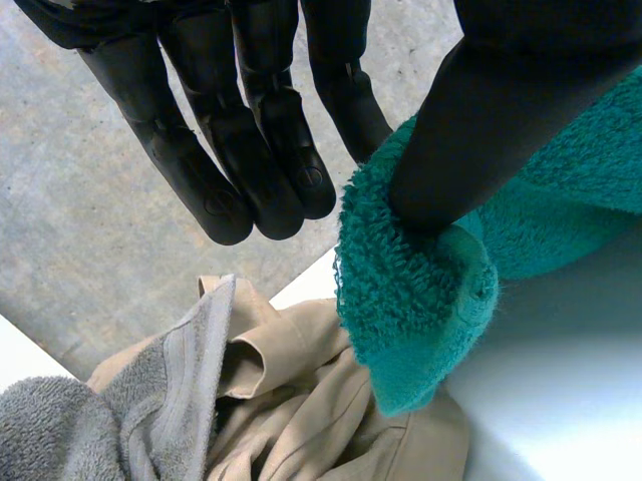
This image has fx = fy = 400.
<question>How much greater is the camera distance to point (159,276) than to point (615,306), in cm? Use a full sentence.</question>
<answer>The camera's distance to point (159,276) is greater than its distance to point (615,306) by 34.0 cm.</answer>
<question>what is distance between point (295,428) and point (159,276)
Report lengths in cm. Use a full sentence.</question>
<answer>The estimated distance from point (159,276) to point (295,428) is 44.3 cm.</answer>
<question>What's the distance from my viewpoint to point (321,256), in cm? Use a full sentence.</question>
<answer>From the lens, point (321,256) is about 63.5 cm away.</answer>
